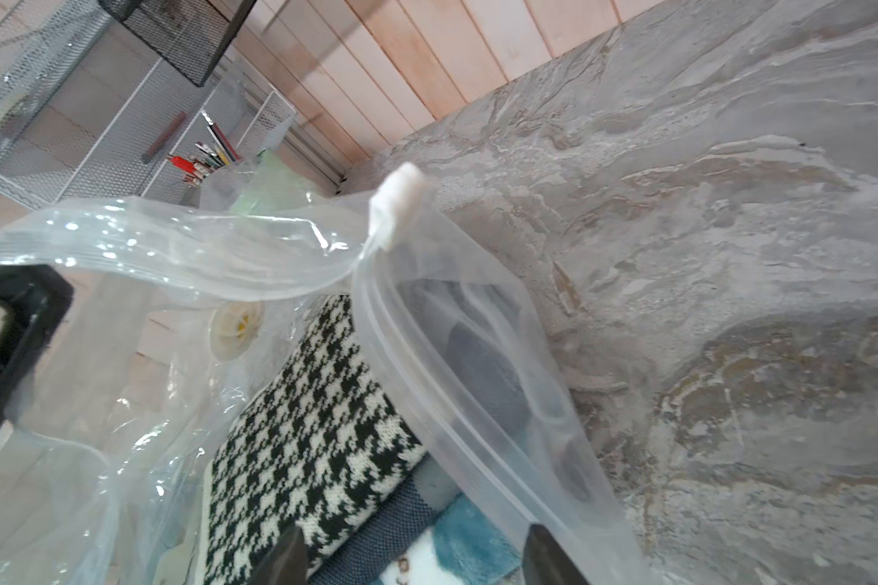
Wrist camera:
end effector tip to the folded houndstooth blanket at (312,412) distance = 21.6 centimetres.
